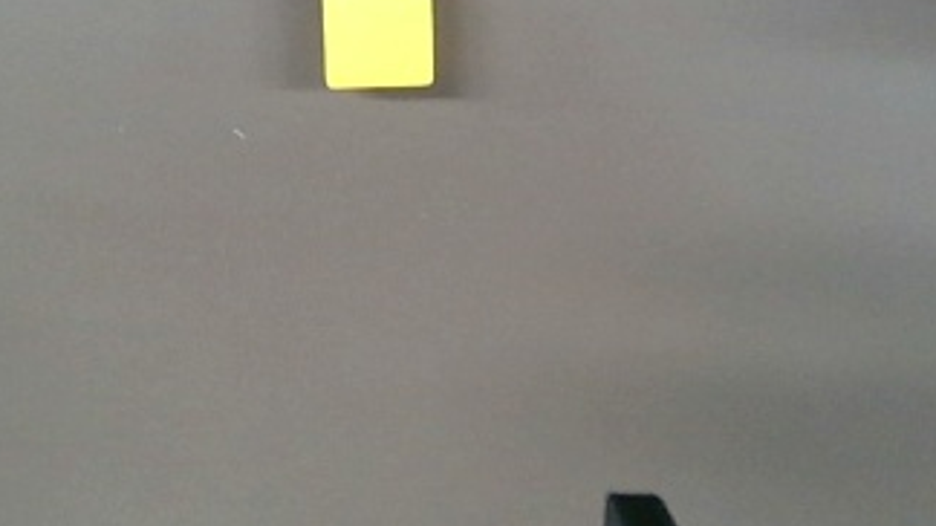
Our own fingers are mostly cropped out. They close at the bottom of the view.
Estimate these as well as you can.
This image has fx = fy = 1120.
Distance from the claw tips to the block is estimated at 36.0 centimeters.
